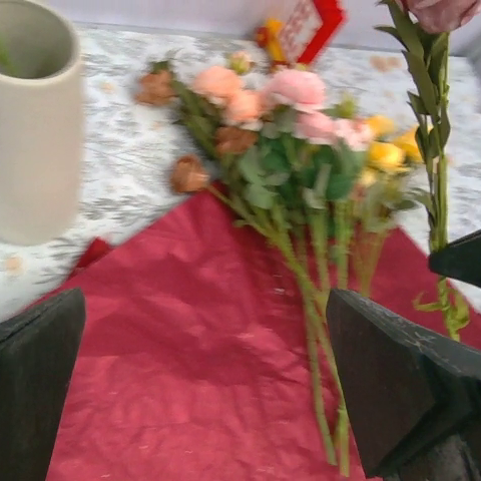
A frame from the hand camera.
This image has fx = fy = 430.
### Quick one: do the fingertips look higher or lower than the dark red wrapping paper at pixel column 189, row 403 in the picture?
higher

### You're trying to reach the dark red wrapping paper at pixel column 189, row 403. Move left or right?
left

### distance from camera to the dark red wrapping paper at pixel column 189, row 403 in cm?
41.0 cm

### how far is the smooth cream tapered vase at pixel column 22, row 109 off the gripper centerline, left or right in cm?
11.2 cm left

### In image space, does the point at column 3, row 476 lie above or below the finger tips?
below

